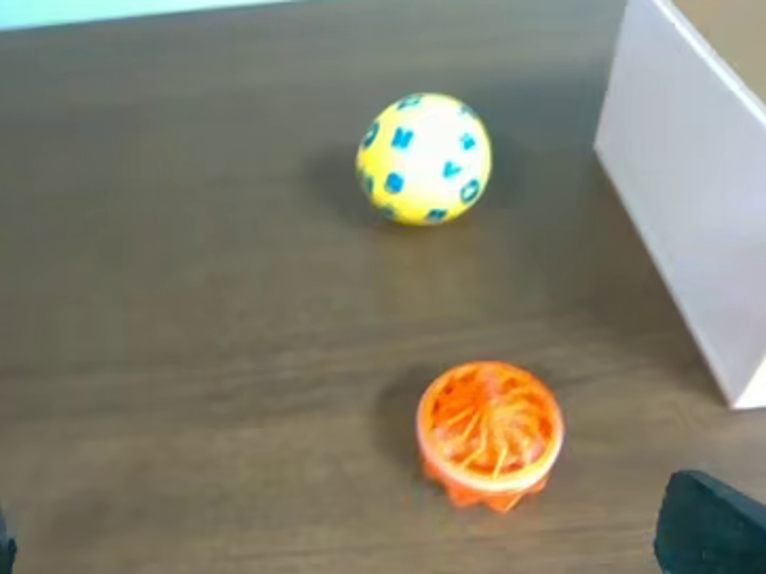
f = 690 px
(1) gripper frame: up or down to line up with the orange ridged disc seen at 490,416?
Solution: Down
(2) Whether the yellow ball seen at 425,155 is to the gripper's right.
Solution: Yes
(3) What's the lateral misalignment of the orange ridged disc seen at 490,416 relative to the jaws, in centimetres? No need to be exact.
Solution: 5 centimetres right
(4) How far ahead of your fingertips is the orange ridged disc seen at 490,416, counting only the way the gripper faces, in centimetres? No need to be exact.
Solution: 13 centimetres
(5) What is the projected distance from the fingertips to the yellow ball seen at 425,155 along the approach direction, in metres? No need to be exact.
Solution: 0.24 metres
